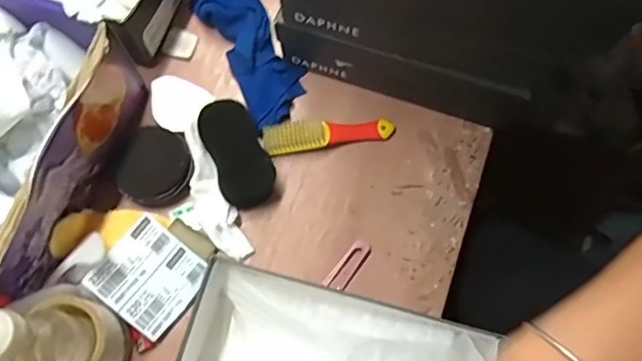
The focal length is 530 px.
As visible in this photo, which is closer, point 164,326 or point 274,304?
point 274,304

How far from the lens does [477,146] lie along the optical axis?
25.72 inches

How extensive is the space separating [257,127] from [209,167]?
7.5 cm

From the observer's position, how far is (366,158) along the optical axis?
651mm

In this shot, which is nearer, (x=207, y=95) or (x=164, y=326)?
(x=164, y=326)

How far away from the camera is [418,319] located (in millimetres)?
512

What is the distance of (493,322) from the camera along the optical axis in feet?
2.174

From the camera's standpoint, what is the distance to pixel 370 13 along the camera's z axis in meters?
0.512

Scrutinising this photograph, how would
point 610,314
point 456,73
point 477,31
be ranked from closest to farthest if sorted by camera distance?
point 610,314 → point 477,31 → point 456,73

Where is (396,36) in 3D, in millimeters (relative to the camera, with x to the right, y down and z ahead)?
(77, -147, 544)

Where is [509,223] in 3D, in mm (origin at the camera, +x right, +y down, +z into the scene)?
(229, 53, 649)

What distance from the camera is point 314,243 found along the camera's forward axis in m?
0.619

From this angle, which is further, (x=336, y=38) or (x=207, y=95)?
(x=207, y=95)

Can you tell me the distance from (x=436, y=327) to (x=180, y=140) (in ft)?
1.171

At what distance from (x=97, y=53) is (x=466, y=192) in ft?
1.434

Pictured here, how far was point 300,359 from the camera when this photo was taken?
1.718 ft

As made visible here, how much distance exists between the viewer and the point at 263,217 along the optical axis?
636 millimetres

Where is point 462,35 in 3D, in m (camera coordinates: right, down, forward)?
(0.137, -0.140, 0.515)

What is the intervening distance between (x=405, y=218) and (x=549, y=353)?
34.0 centimetres

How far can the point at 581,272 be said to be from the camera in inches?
24.13

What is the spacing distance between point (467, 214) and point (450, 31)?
0.734 ft

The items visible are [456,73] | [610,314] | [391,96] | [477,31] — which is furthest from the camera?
[391,96]

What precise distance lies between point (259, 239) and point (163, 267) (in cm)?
11.1
